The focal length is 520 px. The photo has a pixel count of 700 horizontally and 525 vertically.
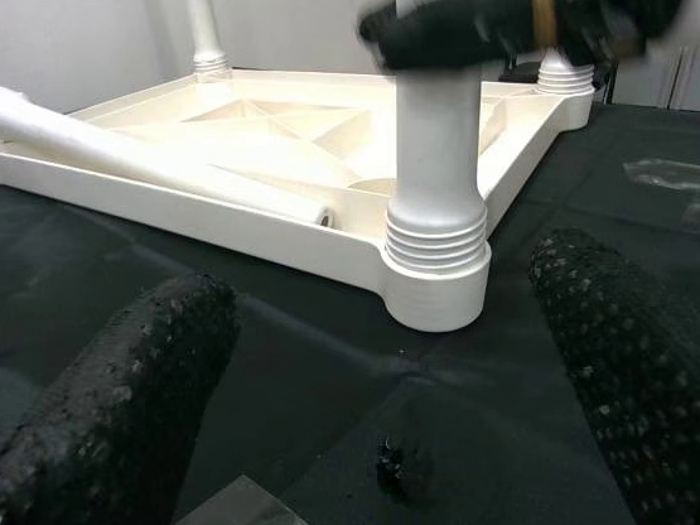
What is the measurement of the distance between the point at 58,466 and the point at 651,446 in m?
0.073

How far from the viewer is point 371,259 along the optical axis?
0.988 ft

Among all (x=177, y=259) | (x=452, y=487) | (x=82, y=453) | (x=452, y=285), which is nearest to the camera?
(x=82, y=453)

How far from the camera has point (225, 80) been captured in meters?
0.695

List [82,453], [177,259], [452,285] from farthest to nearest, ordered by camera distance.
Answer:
[177,259]
[452,285]
[82,453]

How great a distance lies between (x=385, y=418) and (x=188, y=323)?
0.551 ft

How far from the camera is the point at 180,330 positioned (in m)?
0.075

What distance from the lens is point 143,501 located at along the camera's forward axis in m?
0.065

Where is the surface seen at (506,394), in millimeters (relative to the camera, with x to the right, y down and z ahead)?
(71, 60, 234)

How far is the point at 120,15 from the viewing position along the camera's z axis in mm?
728

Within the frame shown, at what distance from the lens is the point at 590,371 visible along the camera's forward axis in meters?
0.079

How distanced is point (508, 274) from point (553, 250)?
227 mm

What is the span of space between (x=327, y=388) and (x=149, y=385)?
7.42 inches

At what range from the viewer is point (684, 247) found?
325 millimetres

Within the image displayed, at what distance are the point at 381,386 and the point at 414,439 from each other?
0.113ft

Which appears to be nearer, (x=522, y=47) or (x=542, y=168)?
(x=522, y=47)

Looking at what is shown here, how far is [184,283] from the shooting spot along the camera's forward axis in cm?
8.8

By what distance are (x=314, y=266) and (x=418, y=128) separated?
125 mm

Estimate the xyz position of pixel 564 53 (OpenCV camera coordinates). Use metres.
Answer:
(0.089, -0.086, 0.207)

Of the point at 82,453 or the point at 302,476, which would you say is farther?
the point at 302,476

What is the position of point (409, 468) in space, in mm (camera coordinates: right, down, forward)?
(23, 82, 204)

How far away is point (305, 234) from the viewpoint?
32.2 cm

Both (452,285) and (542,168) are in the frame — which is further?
(542,168)
